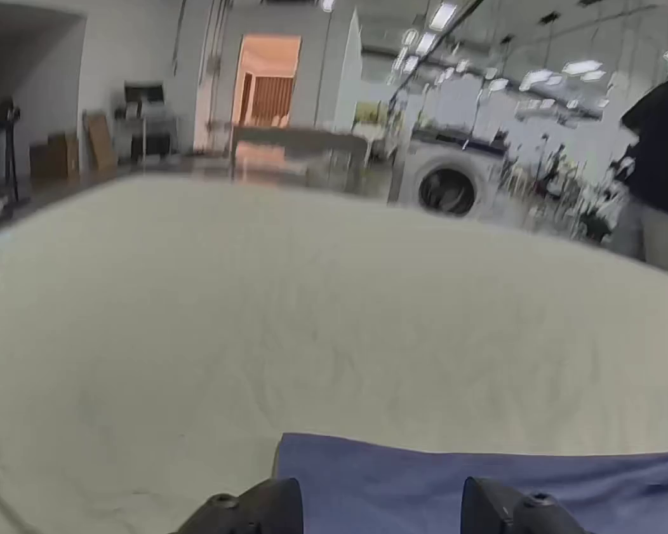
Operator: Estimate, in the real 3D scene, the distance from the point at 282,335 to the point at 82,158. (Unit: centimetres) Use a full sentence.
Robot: The direct distance between the point at 282,335 and the point at 82,158 works out to 553.5 centimetres.
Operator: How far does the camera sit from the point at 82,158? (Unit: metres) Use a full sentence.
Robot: The depth of the point at 82,158 is 4.259 metres.
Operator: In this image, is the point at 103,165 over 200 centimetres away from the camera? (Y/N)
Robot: Y
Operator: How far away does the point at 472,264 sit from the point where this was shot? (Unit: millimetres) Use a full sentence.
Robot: Measured from the camera, the point at 472,264 is 611 millimetres away.
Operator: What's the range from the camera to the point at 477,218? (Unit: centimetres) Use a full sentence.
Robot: The z-distance from the camera to the point at 477,218 is 209.9 centimetres.
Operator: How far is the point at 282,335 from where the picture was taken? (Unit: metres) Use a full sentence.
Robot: The point at 282,335 has a depth from the camera of 0.344 metres.
